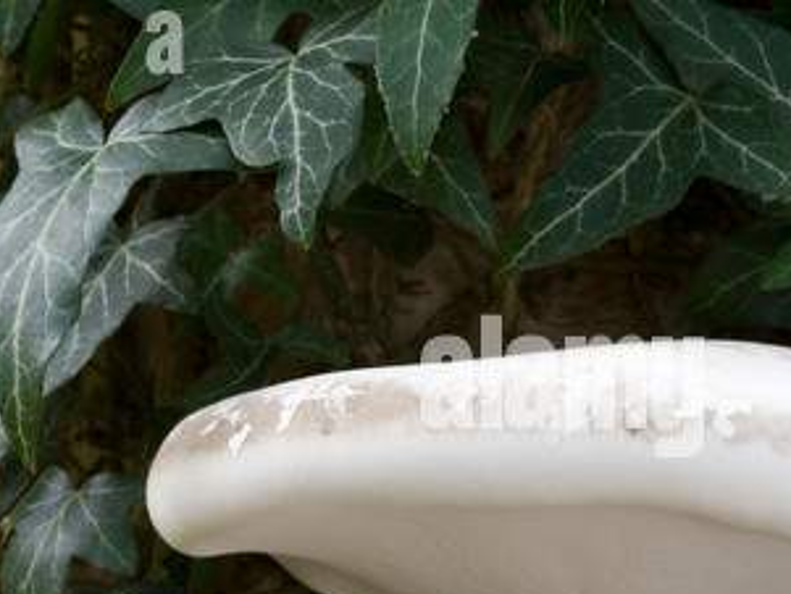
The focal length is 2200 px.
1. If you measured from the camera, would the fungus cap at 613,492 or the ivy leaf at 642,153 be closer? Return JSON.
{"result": "fungus cap"}
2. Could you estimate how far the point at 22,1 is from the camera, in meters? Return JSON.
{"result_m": 0.445}
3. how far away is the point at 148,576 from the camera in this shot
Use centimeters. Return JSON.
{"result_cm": 46.5}
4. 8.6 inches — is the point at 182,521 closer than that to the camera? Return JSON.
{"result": false}
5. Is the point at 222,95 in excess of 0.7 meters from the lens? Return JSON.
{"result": false}
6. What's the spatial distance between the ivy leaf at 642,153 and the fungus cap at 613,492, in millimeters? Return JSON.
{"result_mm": 99}
